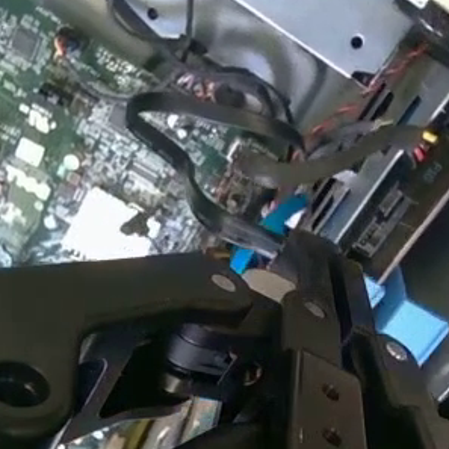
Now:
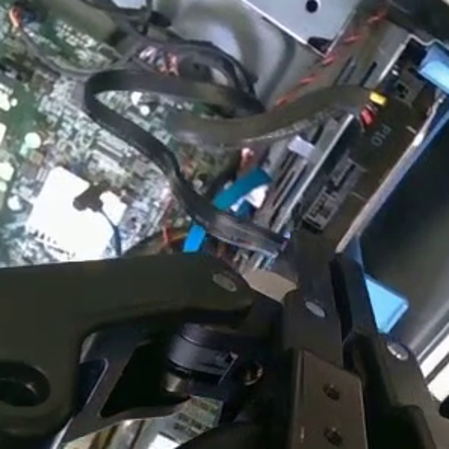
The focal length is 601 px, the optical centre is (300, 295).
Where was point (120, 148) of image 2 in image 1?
[155, 169]
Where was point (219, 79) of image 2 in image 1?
[253, 103]
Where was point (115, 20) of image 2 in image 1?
[155, 47]
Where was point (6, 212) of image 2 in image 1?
[42, 230]
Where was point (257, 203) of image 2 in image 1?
[293, 224]
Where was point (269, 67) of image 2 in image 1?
[301, 90]
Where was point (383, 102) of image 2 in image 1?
[434, 140]
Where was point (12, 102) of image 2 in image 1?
[52, 125]
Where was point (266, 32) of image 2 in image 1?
[300, 58]
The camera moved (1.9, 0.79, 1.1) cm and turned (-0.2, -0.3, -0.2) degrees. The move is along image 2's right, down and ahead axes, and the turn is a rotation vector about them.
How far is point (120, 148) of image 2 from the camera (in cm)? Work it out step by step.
Match in image 1: (155, 169)
Lens distortion: small
Without the rotation = (155, 169) rotated by (0.2, 0.3, 0.2) degrees = (159, 166)
Disparity in x = 159 - 120 = 39 px
Pixels from centre = 159 - 300 = -141 px
Depth = (focal length * move right - pixels from centre * move ahead) / disparity = (601 * 1.9 - (-141) * 1.1) / 39 = (1141.9 - (-155.1)) / 39 = 1297 / 39 = 33.3 cm
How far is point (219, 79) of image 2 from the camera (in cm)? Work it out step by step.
Match in image 1: (253, 103)
Lens distortion: small
Without the rotation = (253, 103) rotated by (0.2, 0.3, 0.2) degrees = (257, 101)
Disparity in x = 257 - 219 = 38 px
Pixels from centre = 257 - 300 = -43 px
Depth = (focal length * move right - pixels from centre * move ahead) / disparity = (601 * 1.9 - (-43) * 1.1) / 38 = (1141.9 - (-47.3)) / 38 = 1189.2 / 38 = 31.3 cm
